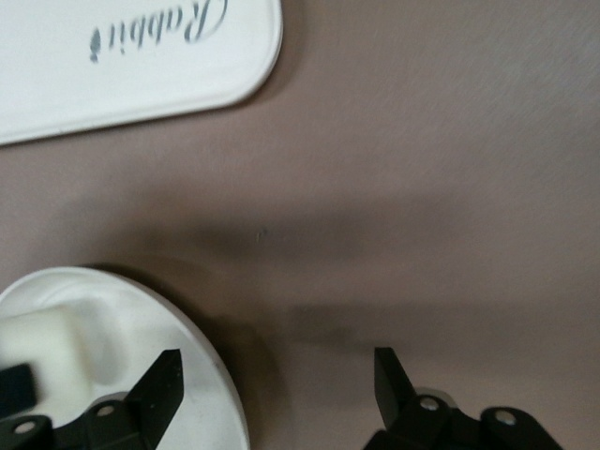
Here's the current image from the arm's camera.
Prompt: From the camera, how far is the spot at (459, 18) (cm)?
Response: Roughly 14.7 centimetres

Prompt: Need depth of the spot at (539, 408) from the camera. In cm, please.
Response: Roughly 16.6 centimetres

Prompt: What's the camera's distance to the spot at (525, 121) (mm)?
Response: Roughly 148 millimetres

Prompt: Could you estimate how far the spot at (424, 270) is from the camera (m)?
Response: Roughly 0.170 metres

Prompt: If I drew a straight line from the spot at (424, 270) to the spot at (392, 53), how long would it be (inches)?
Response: Roughly 3.9 inches

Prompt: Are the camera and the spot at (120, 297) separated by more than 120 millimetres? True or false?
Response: True

